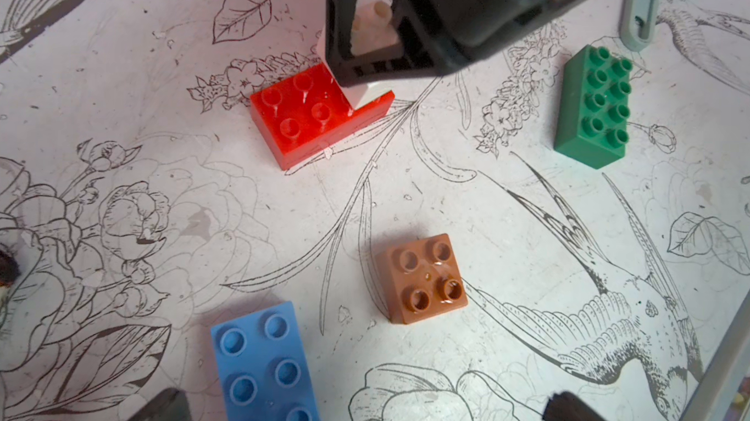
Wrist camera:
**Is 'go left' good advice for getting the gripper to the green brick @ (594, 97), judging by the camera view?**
no

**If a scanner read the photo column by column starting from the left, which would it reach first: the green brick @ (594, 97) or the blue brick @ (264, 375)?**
the blue brick

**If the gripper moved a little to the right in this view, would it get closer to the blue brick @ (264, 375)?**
no

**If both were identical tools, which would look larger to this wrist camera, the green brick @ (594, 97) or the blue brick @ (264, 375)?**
the blue brick

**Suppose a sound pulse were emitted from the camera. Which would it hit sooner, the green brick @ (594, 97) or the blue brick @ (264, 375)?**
the blue brick

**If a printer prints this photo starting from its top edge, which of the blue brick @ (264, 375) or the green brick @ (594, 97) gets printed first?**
the green brick

